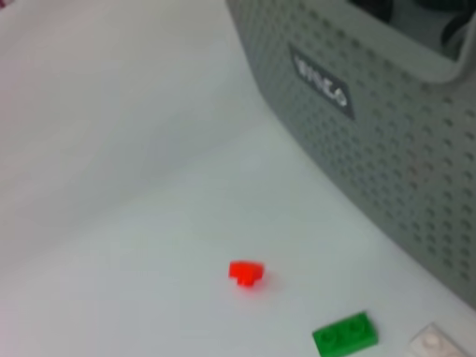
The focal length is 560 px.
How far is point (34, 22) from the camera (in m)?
0.620
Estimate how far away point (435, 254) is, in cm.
27.8
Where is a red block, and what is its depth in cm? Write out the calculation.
Position in the image: (246, 272)
Edge pixels: (229, 272), (262, 275)
Size in pixels = √((262 - 229)² + (275 - 272)²) = 33 px
Physical size ≈ 2.0 cm
Distance = focal length × physical size / size in pixels = 560 × 2.0 / 33 = 33.9 cm
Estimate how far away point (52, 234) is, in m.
0.423
